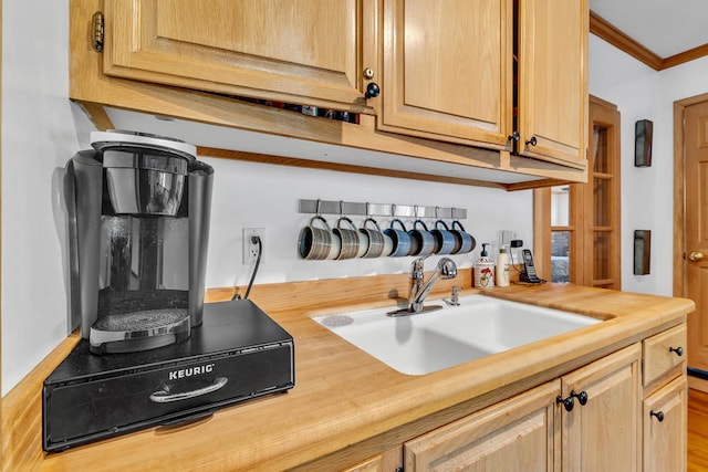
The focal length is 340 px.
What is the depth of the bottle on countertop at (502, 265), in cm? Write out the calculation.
Edges: (502, 247), (502, 287)
Physical span: about 18.3 cm
Span in the image = 287 - 247 = 40 px
Depth = focal length * physical span / span in the image = 340 * 18.3 / 40 = 155.6 cm
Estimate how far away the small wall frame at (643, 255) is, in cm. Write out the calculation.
Edges: (642, 229), (641, 275)
Physical span: about 31.0 cm
Span in the image = sqrt((642 - 641)^2 + (275 - 229)^2) = 46 px
Depth = focal length * physical span / span in the image = 340 * 31.0 / 46 = 229.1 cm
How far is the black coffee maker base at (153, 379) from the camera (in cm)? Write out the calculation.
Edges: (41, 406), (291, 336)
Physical span: about 35.6 cm
Span in the image = sqrt((291 - 41)^2 + (406 - 336)^2) = 260 px
Depth = focal length * physical span / span in the image = 340 * 35.6 / 260 = 46.6 cm
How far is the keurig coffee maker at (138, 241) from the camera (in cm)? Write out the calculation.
Edges: (132, 131), (132, 352)
Physical span: about 36.4 cm
Span in the image = 352 - 131 = 221 px
Depth = focal length * physical span / span in the image = 340 * 36.4 / 221 = 56.0 cm
